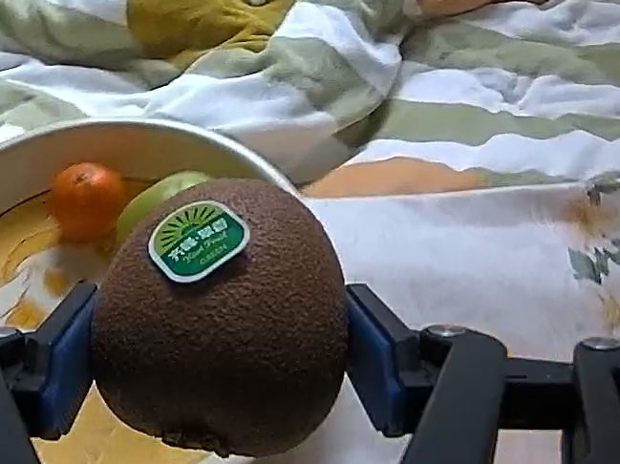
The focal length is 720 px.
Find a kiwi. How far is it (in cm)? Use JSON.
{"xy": [224, 363], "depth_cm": 10.8}
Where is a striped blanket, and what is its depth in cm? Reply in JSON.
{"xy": [395, 14], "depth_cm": 69.6}
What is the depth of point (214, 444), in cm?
11.2
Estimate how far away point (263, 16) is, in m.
0.72
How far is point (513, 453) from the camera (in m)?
0.24
